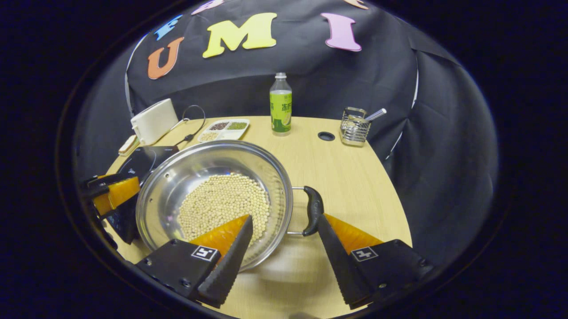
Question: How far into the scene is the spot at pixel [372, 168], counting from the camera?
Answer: That's 32.4 cm.

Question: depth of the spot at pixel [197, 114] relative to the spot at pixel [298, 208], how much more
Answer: Roughly 35.8 cm.

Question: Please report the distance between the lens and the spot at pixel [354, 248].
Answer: About 7.5 cm.

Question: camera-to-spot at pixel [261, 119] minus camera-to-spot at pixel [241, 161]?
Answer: I'd say 26.2 cm.

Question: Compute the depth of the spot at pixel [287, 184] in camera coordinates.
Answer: 18.7 cm or so.

